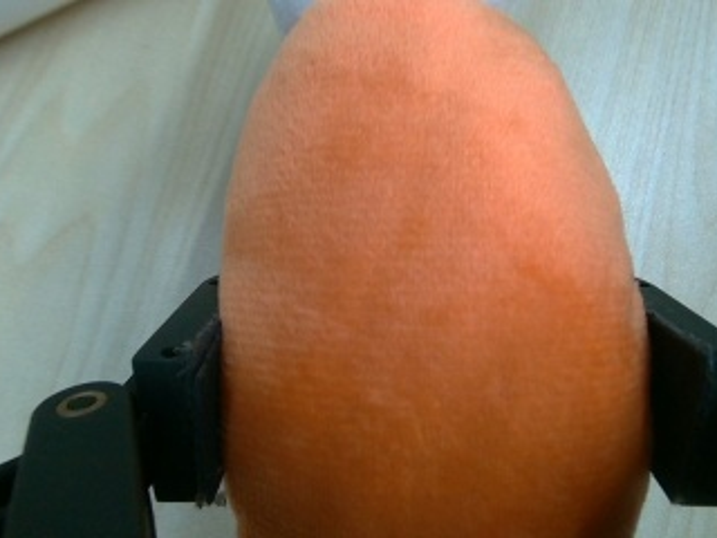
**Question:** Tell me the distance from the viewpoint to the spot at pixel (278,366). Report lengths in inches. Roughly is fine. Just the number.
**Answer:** 3

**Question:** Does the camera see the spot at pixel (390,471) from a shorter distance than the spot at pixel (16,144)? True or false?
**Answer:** true

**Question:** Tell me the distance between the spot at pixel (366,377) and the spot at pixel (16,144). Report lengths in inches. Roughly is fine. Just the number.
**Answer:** 5

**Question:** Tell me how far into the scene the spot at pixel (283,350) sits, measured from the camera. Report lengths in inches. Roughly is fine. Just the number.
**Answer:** 3

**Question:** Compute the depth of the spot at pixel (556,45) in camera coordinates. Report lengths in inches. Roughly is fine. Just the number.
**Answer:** 6

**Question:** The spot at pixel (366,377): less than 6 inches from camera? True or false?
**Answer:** true

